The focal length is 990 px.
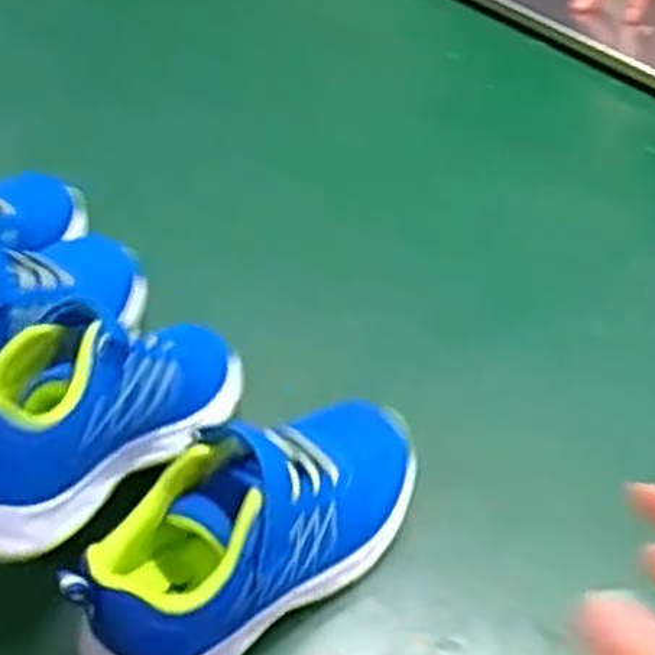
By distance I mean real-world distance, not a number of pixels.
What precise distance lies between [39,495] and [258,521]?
0.335 ft

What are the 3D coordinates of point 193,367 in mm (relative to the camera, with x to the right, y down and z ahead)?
(-72, 22, 529)

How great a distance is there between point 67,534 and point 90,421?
0.053 meters

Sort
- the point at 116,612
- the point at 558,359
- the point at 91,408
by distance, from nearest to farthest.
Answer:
the point at 116,612, the point at 91,408, the point at 558,359

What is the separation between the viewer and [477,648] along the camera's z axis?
1.536 ft

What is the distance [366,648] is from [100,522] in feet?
0.461

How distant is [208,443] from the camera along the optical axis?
462 mm

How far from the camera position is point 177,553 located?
1.552 feet

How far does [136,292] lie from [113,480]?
0.176 m

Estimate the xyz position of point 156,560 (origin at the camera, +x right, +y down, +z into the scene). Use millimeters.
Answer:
(-82, 112, 471)

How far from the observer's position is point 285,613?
470 mm

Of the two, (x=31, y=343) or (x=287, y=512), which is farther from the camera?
(x=31, y=343)

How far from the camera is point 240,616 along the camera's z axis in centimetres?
43.3

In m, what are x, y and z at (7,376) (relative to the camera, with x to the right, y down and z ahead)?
(-0.156, 0.024, 0.479)

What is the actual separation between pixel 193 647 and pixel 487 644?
14.3 centimetres

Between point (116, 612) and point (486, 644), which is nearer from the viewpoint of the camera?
point (116, 612)

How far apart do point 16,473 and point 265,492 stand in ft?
0.368

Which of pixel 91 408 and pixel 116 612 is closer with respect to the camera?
pixel 116 612

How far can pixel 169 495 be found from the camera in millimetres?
457

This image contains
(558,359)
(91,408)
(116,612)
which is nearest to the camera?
(116,612)

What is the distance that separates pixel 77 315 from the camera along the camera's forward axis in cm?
48.7

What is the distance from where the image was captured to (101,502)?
46.8cm

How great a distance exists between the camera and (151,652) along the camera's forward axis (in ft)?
1.375
